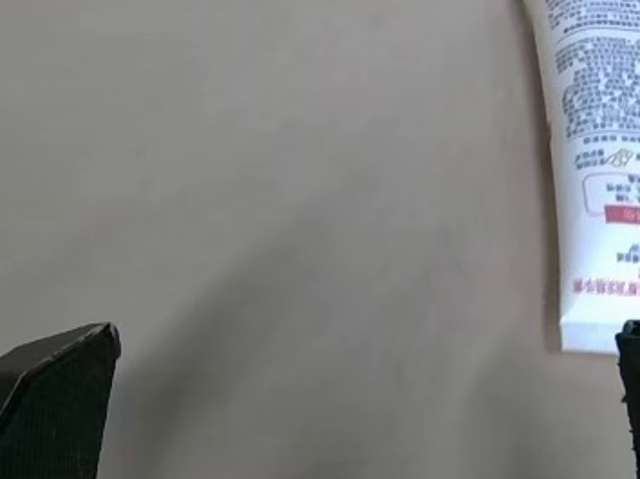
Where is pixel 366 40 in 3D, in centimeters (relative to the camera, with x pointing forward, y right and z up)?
(21.2, 1.4, 5.8)

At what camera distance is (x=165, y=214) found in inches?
6.57

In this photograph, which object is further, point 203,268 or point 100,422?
point 203,268

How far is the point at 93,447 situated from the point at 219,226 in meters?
0.08

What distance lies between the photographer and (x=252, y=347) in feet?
0.49

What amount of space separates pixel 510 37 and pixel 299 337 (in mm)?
123

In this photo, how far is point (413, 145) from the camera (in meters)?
0.19

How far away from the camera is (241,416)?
14.0cm

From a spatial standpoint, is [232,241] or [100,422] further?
[232,241]

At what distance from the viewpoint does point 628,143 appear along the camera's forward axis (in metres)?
0.18

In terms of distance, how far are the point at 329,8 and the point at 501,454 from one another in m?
0.14

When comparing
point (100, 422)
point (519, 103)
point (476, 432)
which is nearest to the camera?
point (100, 422)

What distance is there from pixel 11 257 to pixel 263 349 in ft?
0.20

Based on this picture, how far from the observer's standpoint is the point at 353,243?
0.555 feet

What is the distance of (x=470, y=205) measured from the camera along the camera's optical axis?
0.18m

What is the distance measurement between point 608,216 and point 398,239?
49 millimetres

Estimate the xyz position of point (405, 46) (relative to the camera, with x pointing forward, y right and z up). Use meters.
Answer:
(0.213, 0.025, 0.056)

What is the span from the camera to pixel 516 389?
0.493 ft

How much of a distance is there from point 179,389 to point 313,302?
1.40 inches

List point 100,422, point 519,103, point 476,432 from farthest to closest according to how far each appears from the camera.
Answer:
point 519,103, point 476,432, point 100,422

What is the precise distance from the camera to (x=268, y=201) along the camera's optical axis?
0.17m

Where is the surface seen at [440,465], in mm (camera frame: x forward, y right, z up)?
(139, 24, -45)
